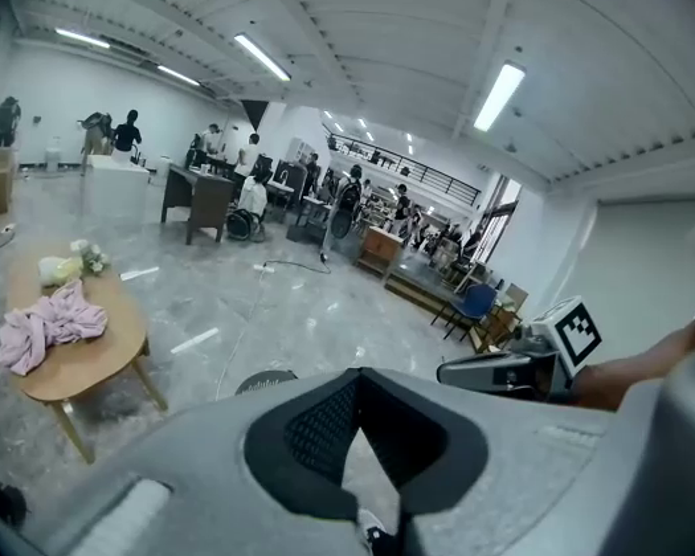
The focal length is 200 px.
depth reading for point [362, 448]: 90 cm
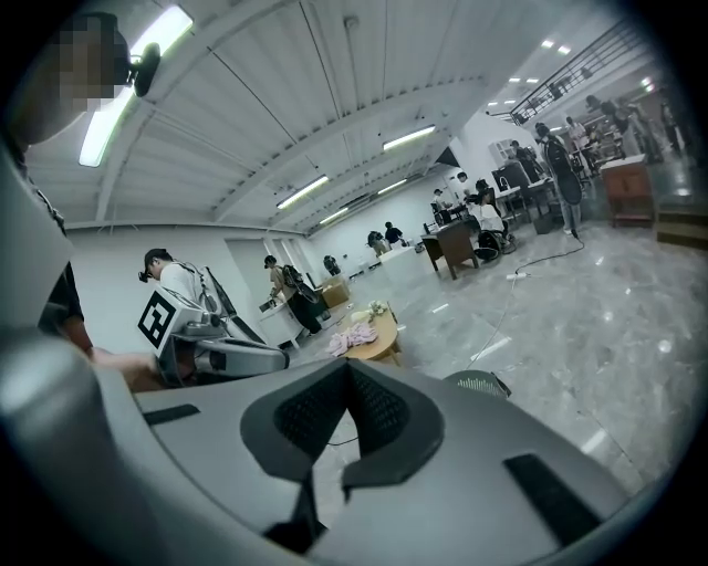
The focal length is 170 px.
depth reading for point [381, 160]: 364 cm
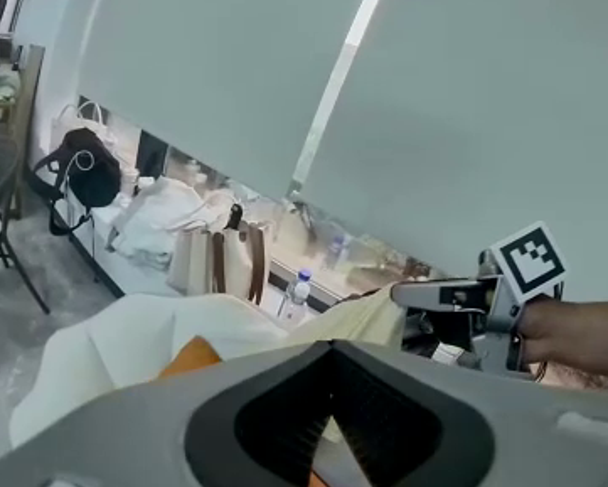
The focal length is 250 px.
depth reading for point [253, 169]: 81 cm
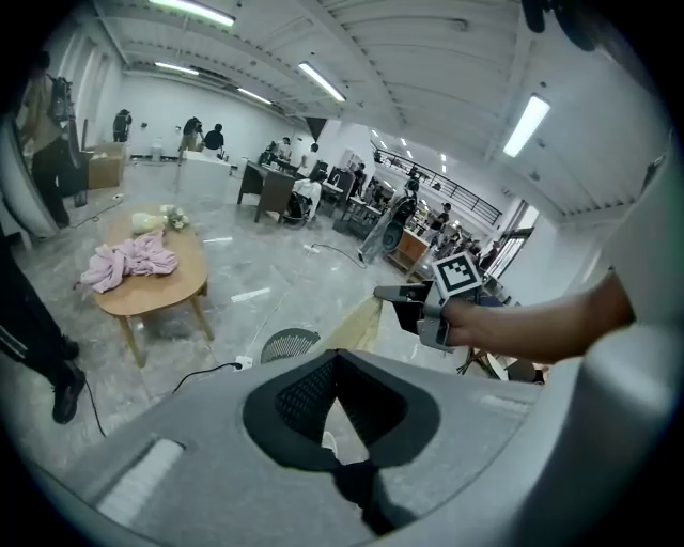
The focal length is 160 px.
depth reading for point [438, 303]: 23 cm
